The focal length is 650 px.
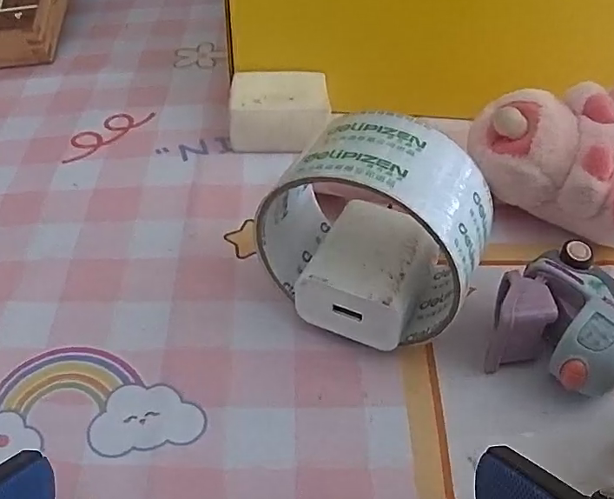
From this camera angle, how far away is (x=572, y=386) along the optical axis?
0.228 m

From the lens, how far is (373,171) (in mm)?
208

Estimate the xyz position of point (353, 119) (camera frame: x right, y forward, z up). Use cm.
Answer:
(1.7, 23.5, 4.8)

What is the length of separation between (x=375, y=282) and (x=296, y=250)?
1.73 inches

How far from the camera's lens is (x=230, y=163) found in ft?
1.122

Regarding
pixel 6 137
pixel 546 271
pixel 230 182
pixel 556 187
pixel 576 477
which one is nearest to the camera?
pixel 576 477

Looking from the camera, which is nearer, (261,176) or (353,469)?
(353,469)

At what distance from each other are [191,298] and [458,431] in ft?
0.407

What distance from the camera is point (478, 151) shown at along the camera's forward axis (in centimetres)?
29.7

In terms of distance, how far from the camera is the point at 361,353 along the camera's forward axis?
0.256m

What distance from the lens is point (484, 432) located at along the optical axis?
0.230 meters

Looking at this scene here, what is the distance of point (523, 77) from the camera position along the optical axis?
360mm

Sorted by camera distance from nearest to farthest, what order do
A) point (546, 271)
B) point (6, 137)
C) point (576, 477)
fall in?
1. point (576, 477)
2. point (546, 271)
3. point (6, 137)

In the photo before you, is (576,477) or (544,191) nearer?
(576,477)

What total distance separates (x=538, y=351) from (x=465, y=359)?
3.0cm

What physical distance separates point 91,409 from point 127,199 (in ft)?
0.403

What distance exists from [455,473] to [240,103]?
21.3 cm

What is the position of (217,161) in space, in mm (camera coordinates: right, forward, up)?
(-48, 343, 47)

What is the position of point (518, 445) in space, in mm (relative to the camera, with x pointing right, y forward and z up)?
(80, 226, -72)

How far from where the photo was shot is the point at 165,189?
1.073 feet

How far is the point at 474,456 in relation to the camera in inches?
8.80

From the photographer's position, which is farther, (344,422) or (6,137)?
(6,137)

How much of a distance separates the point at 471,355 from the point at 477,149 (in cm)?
10.0
